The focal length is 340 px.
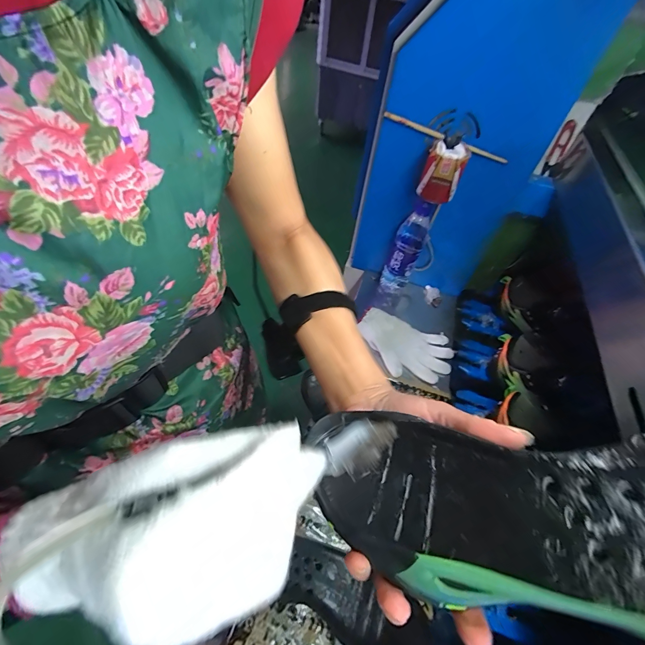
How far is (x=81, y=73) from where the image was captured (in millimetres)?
138

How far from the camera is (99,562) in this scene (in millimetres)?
139

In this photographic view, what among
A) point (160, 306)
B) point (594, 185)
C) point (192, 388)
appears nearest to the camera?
point (160, 306)

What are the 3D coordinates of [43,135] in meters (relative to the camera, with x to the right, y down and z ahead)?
(-0.111, -0.074, 0.134)

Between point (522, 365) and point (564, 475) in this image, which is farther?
point (522, 365)

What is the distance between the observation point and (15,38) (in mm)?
124

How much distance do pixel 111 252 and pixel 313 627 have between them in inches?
19.73

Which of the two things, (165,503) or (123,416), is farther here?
(123,416)

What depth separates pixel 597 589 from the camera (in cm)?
14.6

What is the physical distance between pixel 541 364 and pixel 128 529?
2.264ft

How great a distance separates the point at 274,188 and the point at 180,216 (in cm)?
12.7

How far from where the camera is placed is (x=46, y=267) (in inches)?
5.94

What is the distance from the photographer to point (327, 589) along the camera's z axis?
42.3 centimetres

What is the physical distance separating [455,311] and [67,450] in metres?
0.789

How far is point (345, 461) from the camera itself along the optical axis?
0.783 ft

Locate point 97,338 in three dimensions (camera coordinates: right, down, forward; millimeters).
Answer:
(-124, 9, 186)

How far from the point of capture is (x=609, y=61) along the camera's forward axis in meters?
0.498

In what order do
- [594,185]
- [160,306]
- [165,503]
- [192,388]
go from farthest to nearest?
[594,185] → [192,388] → [160,306] → [165,503]

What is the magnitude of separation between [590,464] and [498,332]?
71.2 cm

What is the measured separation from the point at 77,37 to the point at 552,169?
0.731m

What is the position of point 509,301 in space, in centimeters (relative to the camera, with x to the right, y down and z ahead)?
(43.9, -4.8, 79.5)

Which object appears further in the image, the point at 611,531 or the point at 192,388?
the point at 192,388

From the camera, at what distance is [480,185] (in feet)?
2.281
